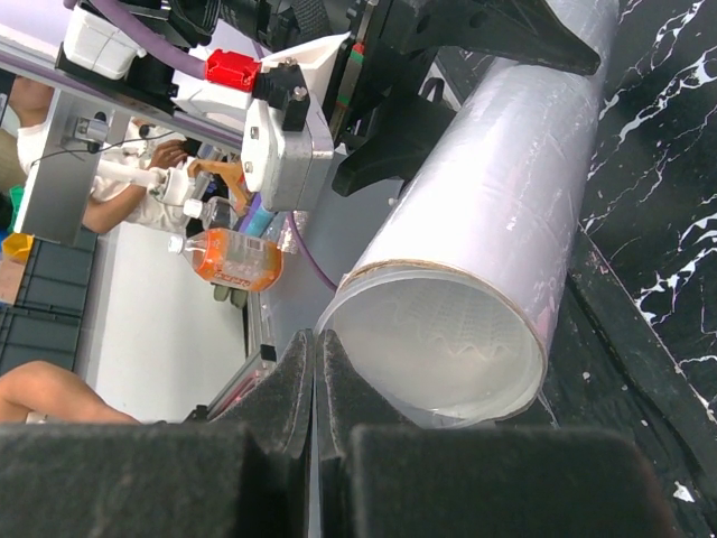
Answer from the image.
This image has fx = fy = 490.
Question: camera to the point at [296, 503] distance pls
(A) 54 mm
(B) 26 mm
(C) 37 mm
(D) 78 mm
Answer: (A)

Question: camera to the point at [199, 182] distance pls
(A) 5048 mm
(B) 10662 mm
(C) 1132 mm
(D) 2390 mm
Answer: (C)

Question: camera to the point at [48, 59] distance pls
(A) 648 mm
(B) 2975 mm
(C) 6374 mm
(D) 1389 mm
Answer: (A)

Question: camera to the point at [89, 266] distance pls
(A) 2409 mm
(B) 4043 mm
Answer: (A)

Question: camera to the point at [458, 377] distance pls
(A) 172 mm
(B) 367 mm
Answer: (A)

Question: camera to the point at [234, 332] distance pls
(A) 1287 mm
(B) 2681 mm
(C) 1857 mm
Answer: (B)

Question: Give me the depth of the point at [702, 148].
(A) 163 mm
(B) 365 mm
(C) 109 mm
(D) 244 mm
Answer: (B)

